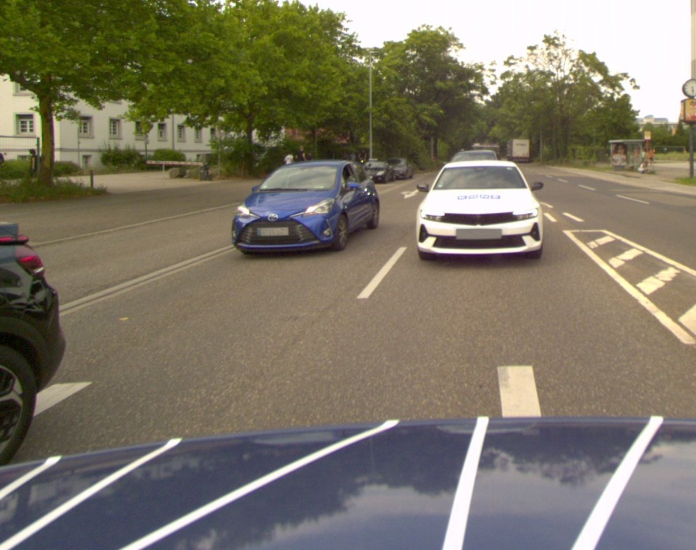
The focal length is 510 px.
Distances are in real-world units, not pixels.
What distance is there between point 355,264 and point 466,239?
2052 millimetres

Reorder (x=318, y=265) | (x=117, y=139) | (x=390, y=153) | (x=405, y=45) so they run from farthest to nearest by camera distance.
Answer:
1. (x=405, y=45)
2. (x=117, y=139)
3. (x=390, y=153)
4. (x=318, y=265)

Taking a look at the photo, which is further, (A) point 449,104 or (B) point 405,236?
(A) point 449,104

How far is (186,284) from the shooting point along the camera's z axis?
806 cm

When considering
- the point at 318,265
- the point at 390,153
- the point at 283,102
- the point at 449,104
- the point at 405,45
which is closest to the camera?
the point at 318,265

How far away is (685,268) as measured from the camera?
6403mm

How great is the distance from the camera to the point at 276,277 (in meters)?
7.88

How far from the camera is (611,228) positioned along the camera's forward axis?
1004cm

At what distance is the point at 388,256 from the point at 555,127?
56.8 metres

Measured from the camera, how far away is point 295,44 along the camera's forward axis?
28.7 meters

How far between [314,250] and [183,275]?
203 centimetres

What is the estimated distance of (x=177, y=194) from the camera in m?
21.8

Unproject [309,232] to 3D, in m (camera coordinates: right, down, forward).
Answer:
(-0.51, -0.66, 8.19)

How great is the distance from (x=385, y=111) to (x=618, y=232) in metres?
27.9

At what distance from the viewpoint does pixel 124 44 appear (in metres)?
15.9

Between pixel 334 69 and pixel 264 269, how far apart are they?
945 inches

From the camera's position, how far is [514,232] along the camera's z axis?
6.84 metres

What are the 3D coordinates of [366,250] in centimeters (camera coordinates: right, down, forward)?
(40, -43, 946)

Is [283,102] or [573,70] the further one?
[573,70]

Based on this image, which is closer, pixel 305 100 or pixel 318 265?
pixel 318 265

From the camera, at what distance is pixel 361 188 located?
33.9 feet

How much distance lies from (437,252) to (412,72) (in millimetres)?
49186

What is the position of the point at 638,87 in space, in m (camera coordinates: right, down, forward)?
(32.05, -20.12, 49.06)
